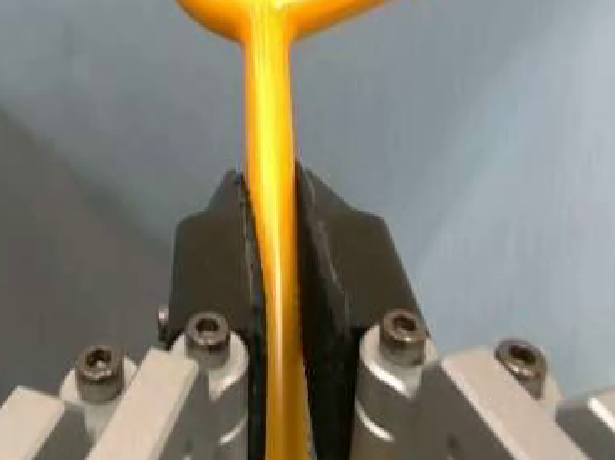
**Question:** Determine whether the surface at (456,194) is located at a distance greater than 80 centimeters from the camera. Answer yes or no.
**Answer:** no

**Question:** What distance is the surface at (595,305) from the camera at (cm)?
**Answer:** The distance from the camera to the surface at (595,305) is 28.8 centimeters.

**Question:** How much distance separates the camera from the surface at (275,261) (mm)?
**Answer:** Relative to the camera, the surface at (275,261) sits at a depth of 116 millimeters.

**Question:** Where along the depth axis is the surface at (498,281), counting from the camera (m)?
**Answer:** From the lens, the surface at (498,281) is about 0.361 meters away.

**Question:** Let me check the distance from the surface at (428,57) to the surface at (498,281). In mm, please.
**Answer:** The segment joining the surface at (428,57) and the surface at (498,281) has a length of 156 millimeters.

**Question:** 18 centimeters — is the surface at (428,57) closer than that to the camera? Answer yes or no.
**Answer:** no

